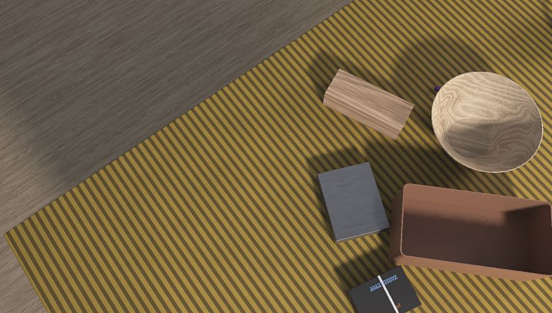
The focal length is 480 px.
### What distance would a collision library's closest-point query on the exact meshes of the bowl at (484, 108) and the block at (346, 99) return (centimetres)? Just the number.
3.1

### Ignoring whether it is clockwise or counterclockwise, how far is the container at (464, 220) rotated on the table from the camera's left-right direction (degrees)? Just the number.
8

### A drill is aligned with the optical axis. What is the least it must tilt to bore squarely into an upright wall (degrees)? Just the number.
70

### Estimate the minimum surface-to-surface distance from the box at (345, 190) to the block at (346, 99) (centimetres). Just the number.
6.1

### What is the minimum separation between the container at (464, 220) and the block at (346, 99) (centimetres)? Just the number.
9.1

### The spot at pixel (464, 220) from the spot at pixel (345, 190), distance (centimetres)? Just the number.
18.2

